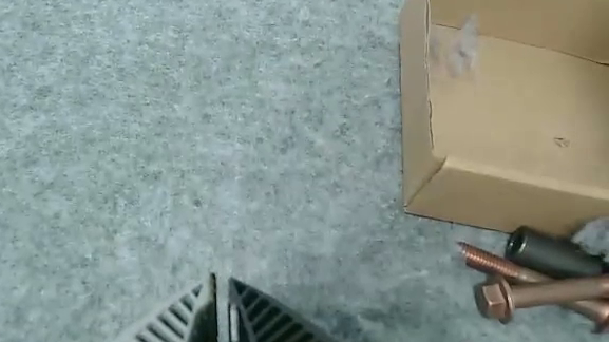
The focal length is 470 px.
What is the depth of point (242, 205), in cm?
21.4
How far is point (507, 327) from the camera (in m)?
0.20
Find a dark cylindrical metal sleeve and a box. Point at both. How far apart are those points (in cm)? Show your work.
Dark cylindrical metal sleeve: at (558, 258), depth ≈ 20.2 cm
Box: at (507, 136), depth ≈ 25.8 cm
Difference across the image ≈ 6.1 cm
Depth difference = 25.8 − 20.2 = 5.6 cm
Total distance = √(difference across the image² + depth difference²) = √(6.1² + 5.6²) = 8.3 cm
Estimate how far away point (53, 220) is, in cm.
19.9
